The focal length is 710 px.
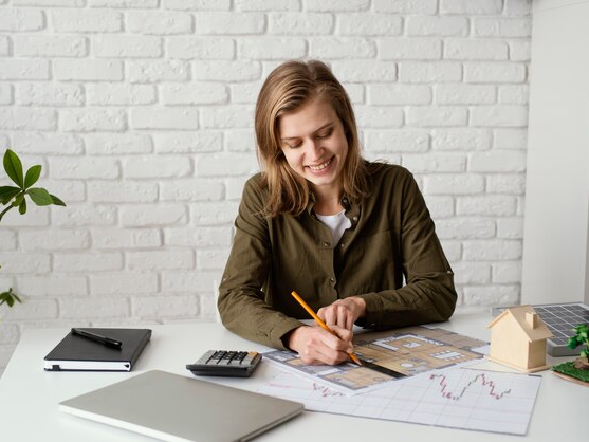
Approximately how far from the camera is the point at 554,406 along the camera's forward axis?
103cm

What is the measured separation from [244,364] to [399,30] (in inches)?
62.0

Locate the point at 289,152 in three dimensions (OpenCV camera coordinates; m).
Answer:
(-0.01, -0.16, 1.64)

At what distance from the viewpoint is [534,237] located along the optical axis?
2.49 metres

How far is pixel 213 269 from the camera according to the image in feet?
7.88

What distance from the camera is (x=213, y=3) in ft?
7.52

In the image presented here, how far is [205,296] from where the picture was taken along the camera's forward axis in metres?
2.41

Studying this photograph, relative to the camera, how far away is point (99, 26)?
2.25m

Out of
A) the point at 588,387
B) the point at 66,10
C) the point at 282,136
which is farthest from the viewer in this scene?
the point at 66,10

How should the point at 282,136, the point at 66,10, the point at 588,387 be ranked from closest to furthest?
1. the point at 588,387
2. the point at 282,136
3. the point at 66,10

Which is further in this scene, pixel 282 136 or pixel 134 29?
pixel 134 29

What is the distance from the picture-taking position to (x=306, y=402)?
3.44 ft

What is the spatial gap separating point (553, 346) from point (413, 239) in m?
0.51

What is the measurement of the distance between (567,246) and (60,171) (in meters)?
1.65

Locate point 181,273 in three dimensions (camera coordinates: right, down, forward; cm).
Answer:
(-38, 18, 239)

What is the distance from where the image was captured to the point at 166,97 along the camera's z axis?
2310 millimetres

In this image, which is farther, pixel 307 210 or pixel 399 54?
pixel 399 54

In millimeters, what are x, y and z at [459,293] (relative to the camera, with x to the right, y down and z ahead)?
(586, 257, 2540)

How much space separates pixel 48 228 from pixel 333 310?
1.28 metres

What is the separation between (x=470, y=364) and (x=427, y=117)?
4.55 ft

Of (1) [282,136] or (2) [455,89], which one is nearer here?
(1) [282,136]

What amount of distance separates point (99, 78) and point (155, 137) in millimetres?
254

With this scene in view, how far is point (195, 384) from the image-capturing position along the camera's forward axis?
3.65 ft
